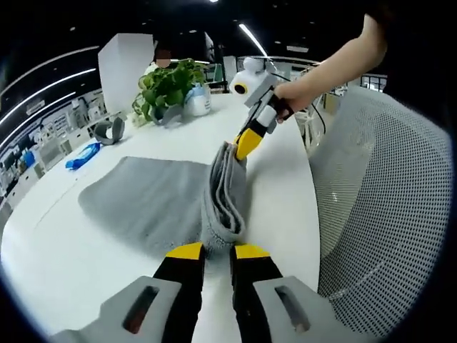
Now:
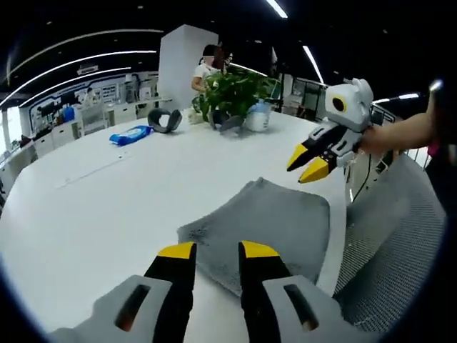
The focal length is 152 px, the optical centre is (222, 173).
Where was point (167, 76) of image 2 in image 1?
[111, 89]
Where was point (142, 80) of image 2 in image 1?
[89, 101]
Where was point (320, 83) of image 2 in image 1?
[264, 56]
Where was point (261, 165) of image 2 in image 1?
[205, 142]
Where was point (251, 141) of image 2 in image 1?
[196, 125]
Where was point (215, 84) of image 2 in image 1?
[152, 83]
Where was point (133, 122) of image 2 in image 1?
[84, 144]
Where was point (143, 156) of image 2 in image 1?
[95, 171]
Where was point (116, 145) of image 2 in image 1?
[72, 170]
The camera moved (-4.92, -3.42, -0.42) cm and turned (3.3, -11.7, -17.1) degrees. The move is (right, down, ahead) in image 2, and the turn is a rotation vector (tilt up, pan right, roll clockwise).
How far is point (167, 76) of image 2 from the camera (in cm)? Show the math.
Same point in image 1: (111, 89)
Lens distortion: too large to triangulate
Estimated depth ≈ 287.7 cm
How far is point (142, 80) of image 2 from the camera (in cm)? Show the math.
Same point in image 1: (89, 101)
Lens distortion: too large to triangulate
Estimated depth ≈ 411.9 cm
